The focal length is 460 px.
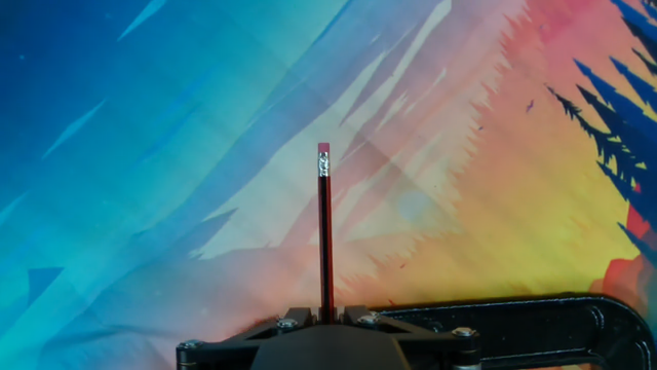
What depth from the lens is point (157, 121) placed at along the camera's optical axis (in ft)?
1.028

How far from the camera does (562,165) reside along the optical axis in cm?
31.0

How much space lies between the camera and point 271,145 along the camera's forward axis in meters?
0.313

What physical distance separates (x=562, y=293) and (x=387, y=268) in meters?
0.119

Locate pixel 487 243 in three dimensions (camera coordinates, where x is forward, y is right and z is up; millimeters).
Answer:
(316, 105, -35)

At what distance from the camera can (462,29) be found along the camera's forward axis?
30.3 cm

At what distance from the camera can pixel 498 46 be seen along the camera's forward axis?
0.304 m

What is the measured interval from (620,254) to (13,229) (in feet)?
1.367

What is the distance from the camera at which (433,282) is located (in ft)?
1.049

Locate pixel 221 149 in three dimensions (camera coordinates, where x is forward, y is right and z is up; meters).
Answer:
(0.314, -0.075, 0.028)

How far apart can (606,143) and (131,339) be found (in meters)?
0.350

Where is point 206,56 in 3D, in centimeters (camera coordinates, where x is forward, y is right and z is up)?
(30.9, -8.3, 9.0)

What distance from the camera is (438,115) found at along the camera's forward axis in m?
0.309

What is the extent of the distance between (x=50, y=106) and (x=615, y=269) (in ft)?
1.307

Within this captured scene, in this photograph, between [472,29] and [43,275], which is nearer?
[472,29]

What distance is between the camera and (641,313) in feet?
1.044

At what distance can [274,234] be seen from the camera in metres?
0.319

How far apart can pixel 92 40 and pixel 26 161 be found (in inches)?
3.73

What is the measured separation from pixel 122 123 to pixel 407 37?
0.199m
